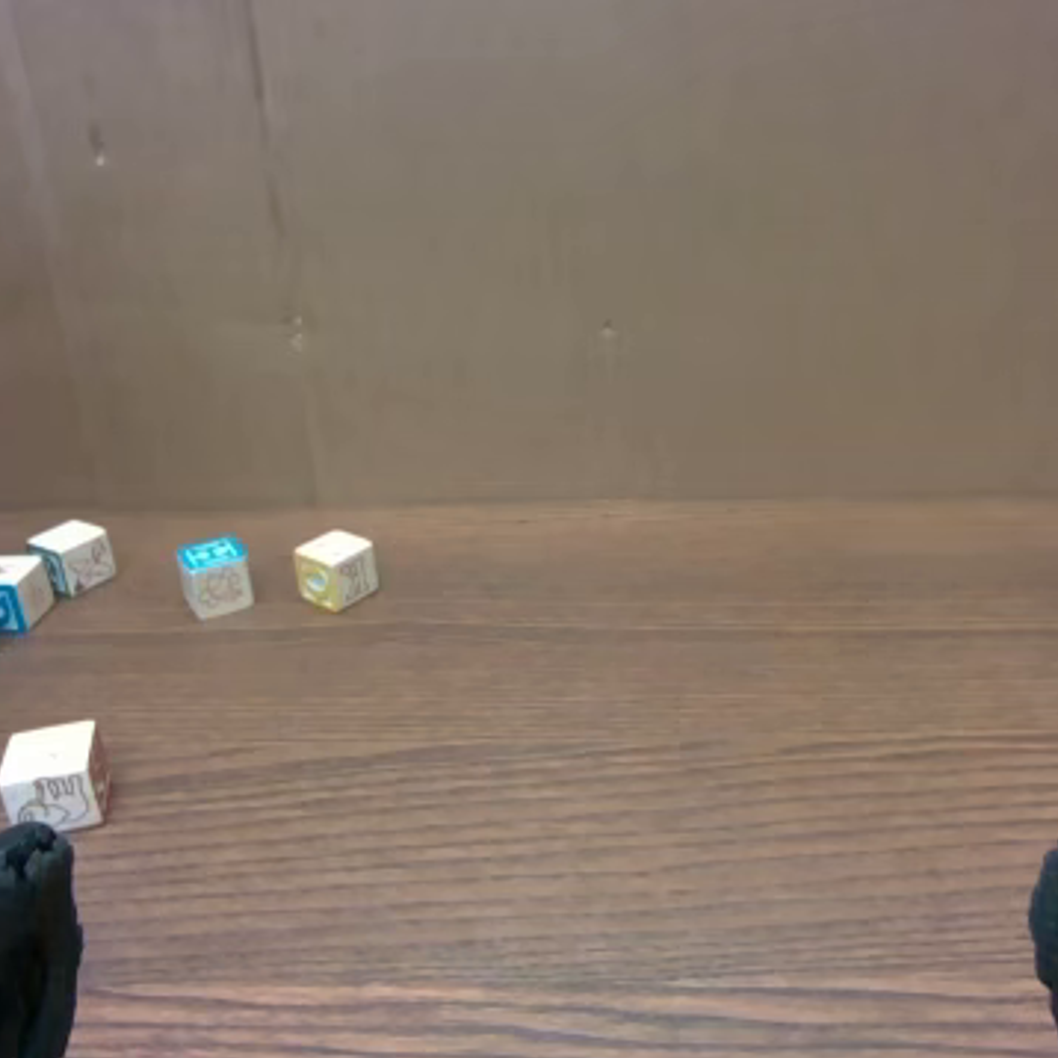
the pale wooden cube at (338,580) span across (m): 0.042
